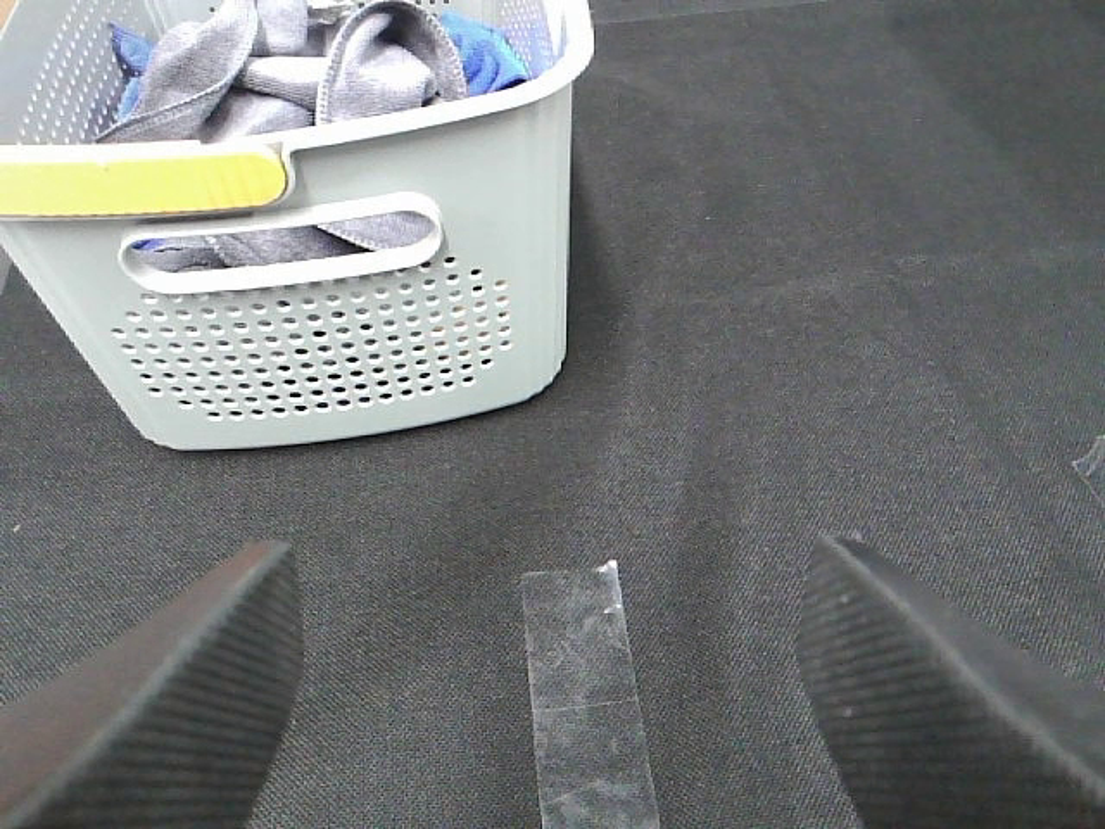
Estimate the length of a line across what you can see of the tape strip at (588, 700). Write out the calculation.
True span ~ 4.3 cm
Endpoints: (532, 710), (636, 693)
Span in pixels = sqrt((636 - 532)**2 + (710 - 693)**2) = 105 px
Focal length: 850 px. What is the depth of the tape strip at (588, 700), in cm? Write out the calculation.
Distance from the camera = focal length * true span / span in pixels = 850 * 4.3 / 105 = 34.8 cm
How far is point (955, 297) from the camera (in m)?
0.495
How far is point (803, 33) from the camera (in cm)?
69.0
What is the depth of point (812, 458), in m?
0.426
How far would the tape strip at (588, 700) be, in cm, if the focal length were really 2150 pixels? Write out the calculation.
Distance from the camera = focal length * true span / span in pixels = 2150 * 4.3 / 105 = 88.0 cm
